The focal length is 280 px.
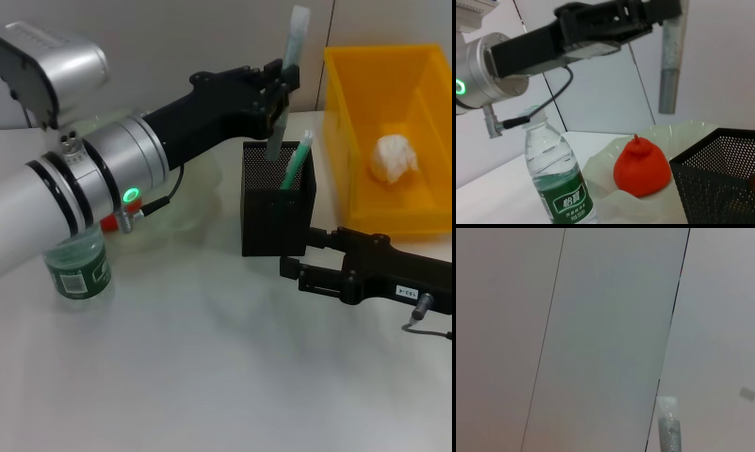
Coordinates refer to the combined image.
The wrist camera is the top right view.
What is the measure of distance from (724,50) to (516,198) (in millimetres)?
455

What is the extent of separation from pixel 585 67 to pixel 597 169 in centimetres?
33.8

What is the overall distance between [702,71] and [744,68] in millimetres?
70

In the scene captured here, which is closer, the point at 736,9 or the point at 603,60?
the point at 736,9

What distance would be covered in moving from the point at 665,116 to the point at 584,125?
32.2cm

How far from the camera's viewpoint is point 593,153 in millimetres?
647

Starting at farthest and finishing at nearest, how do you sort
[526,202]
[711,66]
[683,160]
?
[526,202]
[711,66]
[683,160]

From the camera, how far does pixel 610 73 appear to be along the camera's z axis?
64.8cm

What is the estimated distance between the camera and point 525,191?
22.39 inches

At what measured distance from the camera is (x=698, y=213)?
23.5 centimetres

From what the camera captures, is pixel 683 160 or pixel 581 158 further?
pixel 581 158

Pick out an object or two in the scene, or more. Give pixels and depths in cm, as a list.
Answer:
- orange (642, 164): 40.3 cm
- fruit plate (601, 168): 44.8 cm

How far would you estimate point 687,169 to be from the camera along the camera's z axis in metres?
0.225

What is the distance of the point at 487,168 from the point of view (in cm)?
79.4

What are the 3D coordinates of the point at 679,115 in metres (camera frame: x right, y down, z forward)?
(0.136, 0.005, 0.548)

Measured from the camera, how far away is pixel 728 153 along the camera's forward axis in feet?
0.898

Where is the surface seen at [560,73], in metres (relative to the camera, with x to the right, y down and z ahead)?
(-0.139, -0.114, 0.813)

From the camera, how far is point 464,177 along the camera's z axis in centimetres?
76.0
